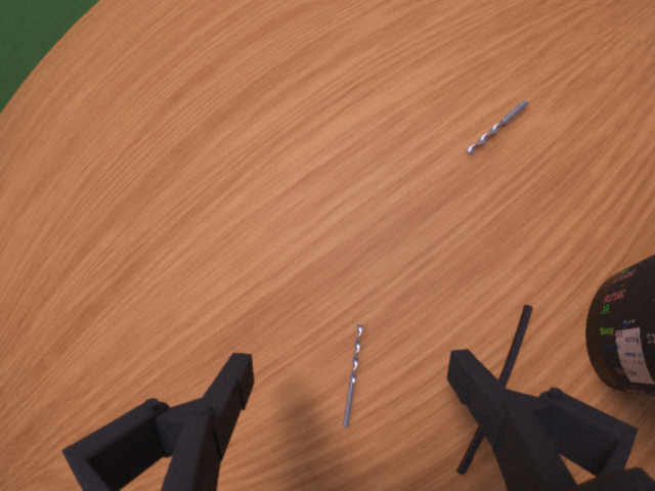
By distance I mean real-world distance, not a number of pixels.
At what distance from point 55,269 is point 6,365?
0.150m

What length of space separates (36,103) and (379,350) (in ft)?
2.168

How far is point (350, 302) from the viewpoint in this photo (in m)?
0.161

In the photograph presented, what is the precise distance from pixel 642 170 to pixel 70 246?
42.9cm

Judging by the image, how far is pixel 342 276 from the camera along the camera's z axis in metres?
0.166

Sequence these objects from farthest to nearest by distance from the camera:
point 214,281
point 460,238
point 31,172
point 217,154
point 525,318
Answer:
point 31,172 → point 217,154 → point 214,281 → point 460,238 → point 525,318

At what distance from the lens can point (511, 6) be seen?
0.627 ft

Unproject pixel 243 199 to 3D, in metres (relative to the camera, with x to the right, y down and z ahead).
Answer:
(-0.050, -0.027, 0.196)

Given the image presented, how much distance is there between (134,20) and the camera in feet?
1.167

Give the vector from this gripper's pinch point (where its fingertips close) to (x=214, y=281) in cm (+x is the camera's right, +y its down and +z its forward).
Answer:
(-7.4, -2.6, 6.3)

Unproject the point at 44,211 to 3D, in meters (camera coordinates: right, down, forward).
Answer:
(-0.304, -0.037, 0.272)

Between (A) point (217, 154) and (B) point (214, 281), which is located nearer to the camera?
(B) point (214, 281)

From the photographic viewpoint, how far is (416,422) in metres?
0.136

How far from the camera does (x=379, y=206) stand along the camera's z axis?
17.2cm

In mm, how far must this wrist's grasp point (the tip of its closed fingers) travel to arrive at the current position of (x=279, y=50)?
233

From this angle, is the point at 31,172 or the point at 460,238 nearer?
the point at 460,238

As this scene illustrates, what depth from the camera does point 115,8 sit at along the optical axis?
1.378 ft

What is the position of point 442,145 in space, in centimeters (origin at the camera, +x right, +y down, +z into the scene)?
(6.3, -5.5, 17.2)

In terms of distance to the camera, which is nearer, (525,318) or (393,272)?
(525,318)

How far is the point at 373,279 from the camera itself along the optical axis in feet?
0.531

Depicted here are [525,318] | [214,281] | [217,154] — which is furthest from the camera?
[217,154]

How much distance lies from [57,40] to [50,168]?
1.737ft

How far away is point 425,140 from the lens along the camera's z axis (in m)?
0.176

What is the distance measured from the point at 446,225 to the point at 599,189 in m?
0.093

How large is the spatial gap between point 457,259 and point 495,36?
168 mm

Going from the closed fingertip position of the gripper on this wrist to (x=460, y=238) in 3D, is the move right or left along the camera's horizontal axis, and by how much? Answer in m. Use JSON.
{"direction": "right", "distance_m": 0.055}
